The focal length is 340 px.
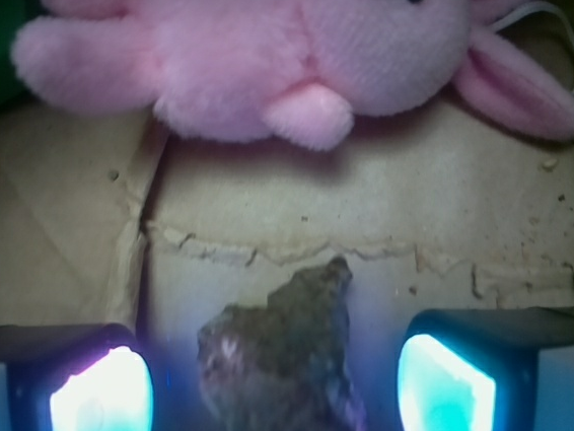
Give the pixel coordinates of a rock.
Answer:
(288,369)

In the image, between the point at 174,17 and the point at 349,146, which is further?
the point at 349,146

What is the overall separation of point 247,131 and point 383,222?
0.123ft

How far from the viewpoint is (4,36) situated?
0.068m

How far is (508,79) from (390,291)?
0.167 ft

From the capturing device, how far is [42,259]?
8.0 cm

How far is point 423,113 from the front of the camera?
0.269ft

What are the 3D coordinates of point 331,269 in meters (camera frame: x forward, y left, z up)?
(0.075, -0.010, -0.012)

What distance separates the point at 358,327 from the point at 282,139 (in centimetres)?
4.8

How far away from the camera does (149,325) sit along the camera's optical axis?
0.077 m

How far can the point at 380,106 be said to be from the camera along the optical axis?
0.217 feet

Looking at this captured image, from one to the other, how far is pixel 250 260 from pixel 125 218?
33 millimetres

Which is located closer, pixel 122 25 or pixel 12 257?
pixel 122 25

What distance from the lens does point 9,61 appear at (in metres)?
0.069

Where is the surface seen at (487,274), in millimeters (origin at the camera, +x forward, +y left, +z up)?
(76, -45, -13)

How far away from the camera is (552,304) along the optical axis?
7.3 cm

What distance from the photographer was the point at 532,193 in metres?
0.077
